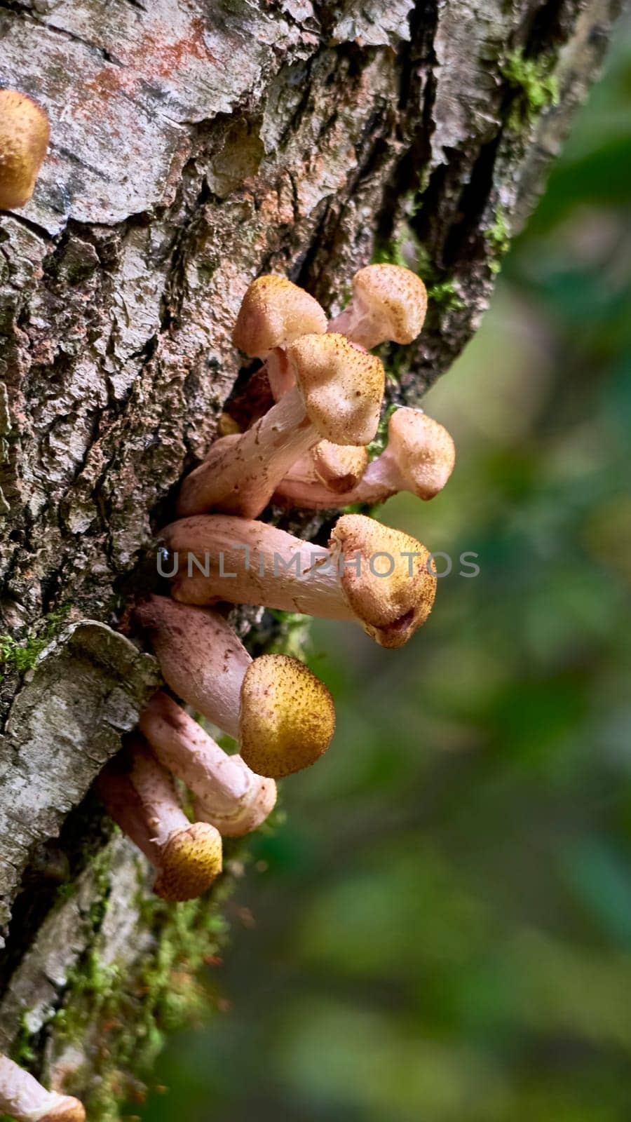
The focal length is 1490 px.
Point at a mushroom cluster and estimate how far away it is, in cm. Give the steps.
Pixel: (277, 570)
Endpoints: (160, 893), (385, 265)
Apparent size = √((385 - 160)² + (893 - 265)²) = 667 px
True size ≈ 14.9 cm
Depth = focal length × true size / apparent size = 1490 × 14.9 / 667 = 33.3 cm
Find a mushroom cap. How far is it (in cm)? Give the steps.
Pixel: (382, 585)
Endpoints: (352, 514), (411, 635)
Apparent size = √((411 - 352)² + (635 - 514)²) = 135 px
True size ≈ 2.8 cm
Depth = focal length × true size / apparent size = 1490 × 2.8 / 135 = 30.9 cm
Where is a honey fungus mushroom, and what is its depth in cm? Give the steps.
Pixel: (306, 572)
Endpoints: (165, 545), (435, 590)
Apparent size = √((435 - 165)² + (590 - 545)²) = 274 px
True size ≈ 6.0 cm
Depth = focal length × true size / apparent size = 1490 × 6.0 / 274 = 32.6 cm
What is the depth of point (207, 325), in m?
0.34
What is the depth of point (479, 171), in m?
0.40
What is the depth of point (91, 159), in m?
0.31
